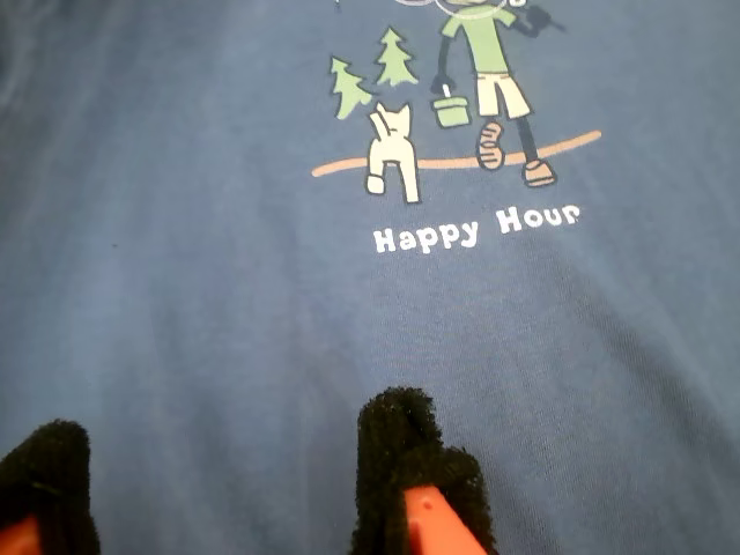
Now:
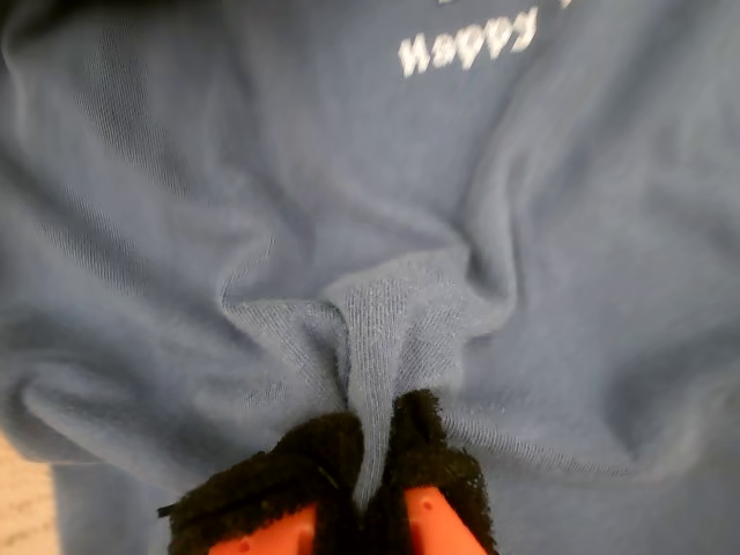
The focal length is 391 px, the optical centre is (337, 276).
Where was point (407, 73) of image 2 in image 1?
[380, 250]
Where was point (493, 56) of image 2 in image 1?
[446, 246]
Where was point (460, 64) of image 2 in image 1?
[421, 249]
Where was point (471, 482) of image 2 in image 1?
on the gripper
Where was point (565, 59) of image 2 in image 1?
[505, 258]
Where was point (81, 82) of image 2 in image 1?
[93, 211]
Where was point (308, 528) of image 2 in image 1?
moved
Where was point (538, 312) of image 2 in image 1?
hidden
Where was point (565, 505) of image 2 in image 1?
out of view
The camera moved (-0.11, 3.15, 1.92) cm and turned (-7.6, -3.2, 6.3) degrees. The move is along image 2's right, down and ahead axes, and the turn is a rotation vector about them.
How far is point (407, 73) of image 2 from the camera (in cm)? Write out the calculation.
Same point in image 1: (380, 250)
Lens distortion: small
With the camera's turn undone = (380, 250) rotated by (7.6, 3.2, -6.3) degrees = (397, 191)
Shift in y = 191 - 73 = 118 px
Pixels from centre = 191 - 276 = -85 px
Depth = (focal length * move down - pixels from centre * move ahead) / shift = (391 * 3.15 - (-85) * 1.92) / 118 = (1231.65 - (-163.2)) / 118 = 1394.85 / 118 = 11.8 cm
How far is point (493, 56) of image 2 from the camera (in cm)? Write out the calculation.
Same point in image 1: (446, 246)
Lens distortion: small
With the camera's turn undone = (446, 246) rotated by (7.6, 3.2, -6.3) degrees = (466, 178)
Shift in y = 178 - 56 = 122 px
Pixels from centre = 178 - 276 = -98 px
Depth = (focal length * move down - pixels from centre * move ahead) / shift = (391 * 3.15 - (-98) * 1.92) / 122 = (1231.65 - (-188.16)) / 122 = 1419.81 / 122 = 11.6 cm
